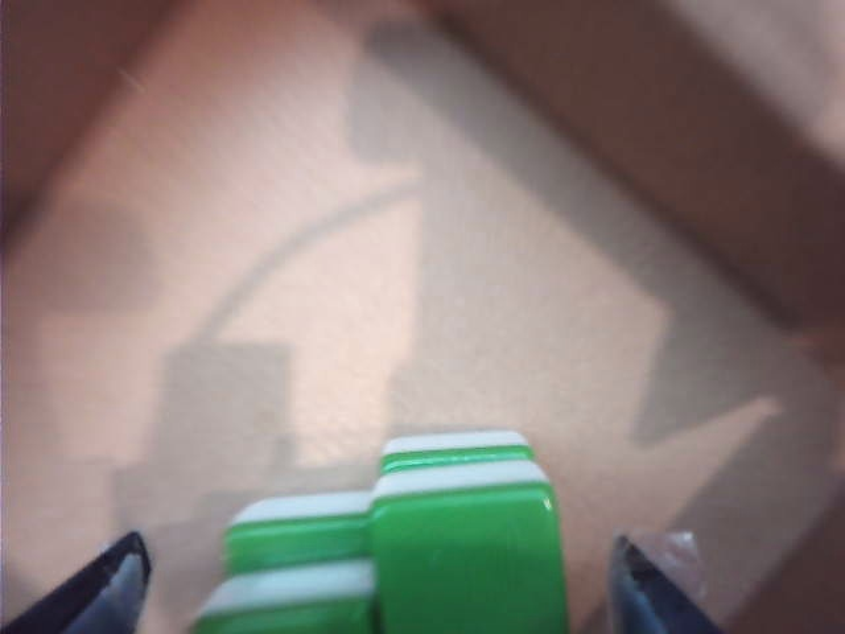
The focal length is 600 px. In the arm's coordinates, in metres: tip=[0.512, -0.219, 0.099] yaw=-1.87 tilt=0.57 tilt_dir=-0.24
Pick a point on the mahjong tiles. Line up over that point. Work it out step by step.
Mahjong tiles: pixel (437, 542)
Going straight down, the gripper lands at: (376, 556)
Gap right in the picture ~ 0.010 m
Gap up in the picture ~ 0.002 m
Picture right, in the arm's axes = (cos(yaw), sin(yaw)) = (cos(-1.87), sin(-1.87)) = (-0.295, -0.956)
Picture up, in the arm's axes = (-sin(yaw), cos(yaw)) = (0.956, -0.295)
Move = gap right * picture right + gap up * picture up = 0.010 * (-0.295, -0.956) + 0.002 * (0.956, -0.295) = (-0.001, -0.010) m
Goal = tip + move = (0.512, -0.219) + (-0.001, -0.010) = (0.511, -0.229) m
Length of the move = sqrt((-0.001)**2 + (-0.010)**2) = 0.010 m
Already lined up (within 0.02 m)? 0.010 < 0.02, so yes
